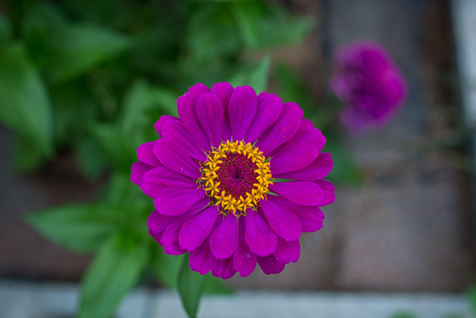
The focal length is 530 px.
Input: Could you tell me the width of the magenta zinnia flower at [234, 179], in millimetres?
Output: 69 mm
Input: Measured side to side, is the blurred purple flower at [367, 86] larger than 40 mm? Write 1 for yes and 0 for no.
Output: 1
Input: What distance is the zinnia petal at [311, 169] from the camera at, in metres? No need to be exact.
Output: 0.19 m
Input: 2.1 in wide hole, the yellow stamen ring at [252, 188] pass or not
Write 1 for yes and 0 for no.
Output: 1
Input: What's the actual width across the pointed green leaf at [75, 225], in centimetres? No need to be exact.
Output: 2 cm
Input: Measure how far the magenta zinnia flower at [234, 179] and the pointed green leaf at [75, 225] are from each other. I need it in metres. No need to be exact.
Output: 0.10 m
